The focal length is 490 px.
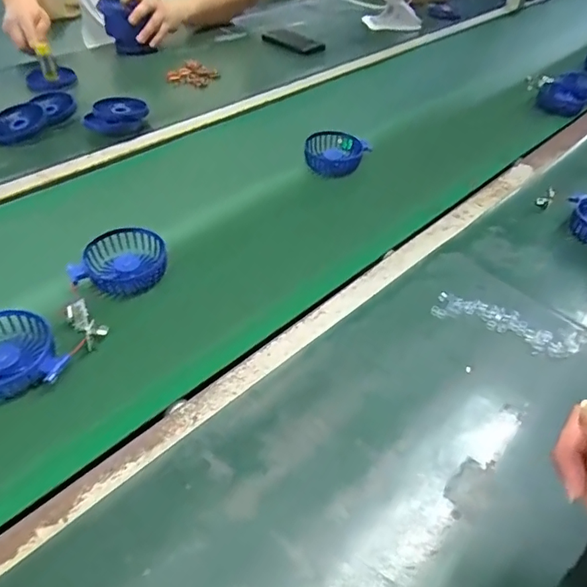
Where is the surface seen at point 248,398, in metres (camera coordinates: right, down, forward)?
(-0.040, 0.095, 0.438)

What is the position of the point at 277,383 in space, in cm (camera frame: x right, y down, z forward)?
(-1.5, 8.3, 44.8)

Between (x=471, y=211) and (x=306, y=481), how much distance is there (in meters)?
0.45

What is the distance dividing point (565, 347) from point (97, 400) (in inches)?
19.52

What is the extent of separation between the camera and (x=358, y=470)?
403mm

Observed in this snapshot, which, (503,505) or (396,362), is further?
(396,362)

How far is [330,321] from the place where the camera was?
0.52 m

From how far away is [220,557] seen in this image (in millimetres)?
348

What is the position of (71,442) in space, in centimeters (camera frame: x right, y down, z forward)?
(-22.7, 15.2, 49.6)

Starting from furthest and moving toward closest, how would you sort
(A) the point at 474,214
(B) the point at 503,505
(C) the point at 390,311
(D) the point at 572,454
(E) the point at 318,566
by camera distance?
(A) the point at 474,214, (C) the point at 390,311, (B) the point at 503,505, (E) the point at 318,566, (D) the point at 572,454

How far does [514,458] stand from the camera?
1.375 ft

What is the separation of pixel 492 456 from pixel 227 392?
239mm

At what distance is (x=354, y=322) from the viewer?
0.48 metres

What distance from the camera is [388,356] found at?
0.47 m

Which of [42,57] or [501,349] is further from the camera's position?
[42,57]

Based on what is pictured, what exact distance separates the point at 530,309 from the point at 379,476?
0.27 metres

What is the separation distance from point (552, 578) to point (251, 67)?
115.7 centimetres

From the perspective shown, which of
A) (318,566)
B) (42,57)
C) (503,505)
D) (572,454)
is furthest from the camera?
(42,57)

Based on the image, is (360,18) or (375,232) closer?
(360,18)

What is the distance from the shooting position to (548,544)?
36.9 cm

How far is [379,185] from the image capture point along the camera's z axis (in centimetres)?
133.2

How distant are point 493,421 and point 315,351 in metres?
0.18

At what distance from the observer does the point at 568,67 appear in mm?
1173
